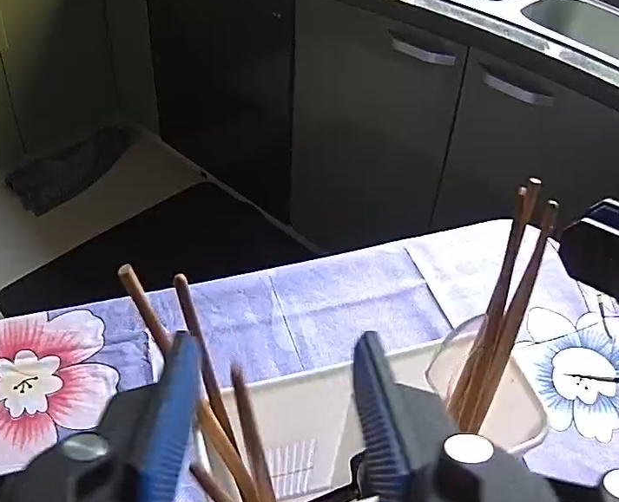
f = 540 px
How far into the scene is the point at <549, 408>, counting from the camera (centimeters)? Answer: 38.5 centimeters
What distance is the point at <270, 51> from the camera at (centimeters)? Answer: 115.8 centimeters
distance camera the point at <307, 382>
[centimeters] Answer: 22.4 centimeters
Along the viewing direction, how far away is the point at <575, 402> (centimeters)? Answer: 38.7 centimeters
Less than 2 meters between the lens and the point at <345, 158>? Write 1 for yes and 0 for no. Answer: 1
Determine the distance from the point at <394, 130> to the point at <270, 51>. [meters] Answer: 0.362 meters
